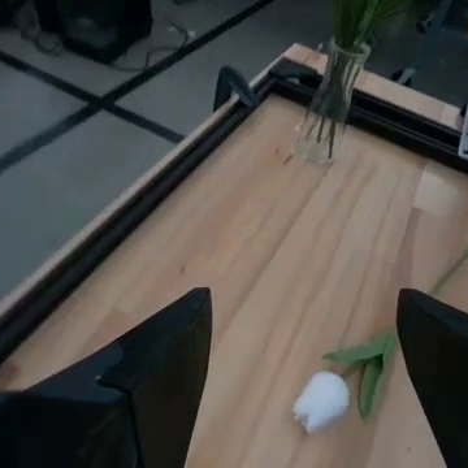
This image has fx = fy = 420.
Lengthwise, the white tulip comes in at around 2in.
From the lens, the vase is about 20in away.
